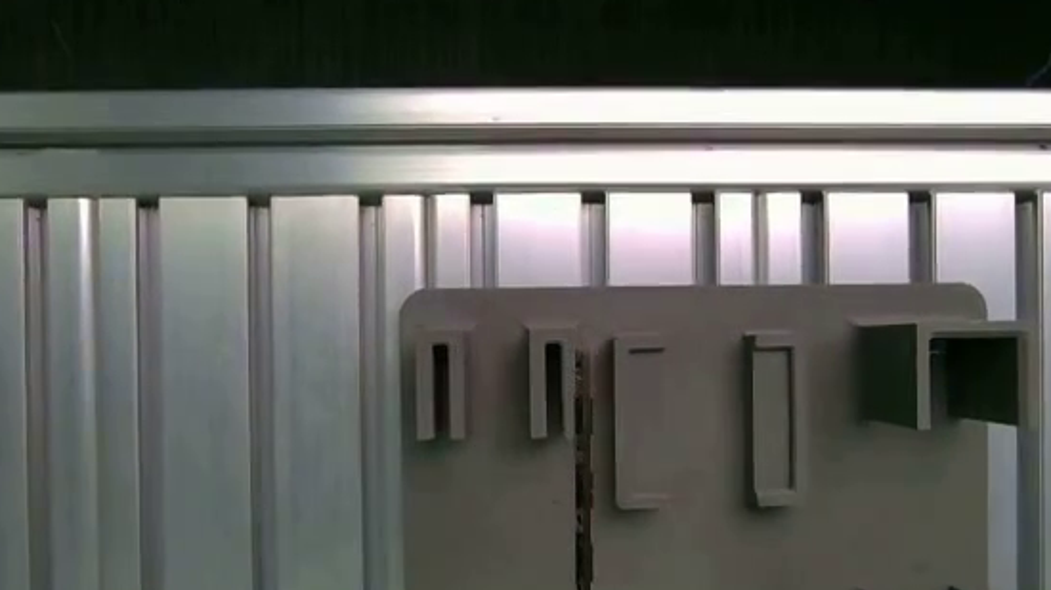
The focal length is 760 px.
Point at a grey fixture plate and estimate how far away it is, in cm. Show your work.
Location: (742, 558)
Endpoints: (406, 538), (985, 538)
Size in the image = 985 - 406 = 579 px
True size ≈ 20.4 cm
Depth = focal length * true size / size in the image = 760 * 20.4 / 579 = 26.8 cm
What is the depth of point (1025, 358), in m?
0.229
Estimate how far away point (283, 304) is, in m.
0.267
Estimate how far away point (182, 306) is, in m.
0.266
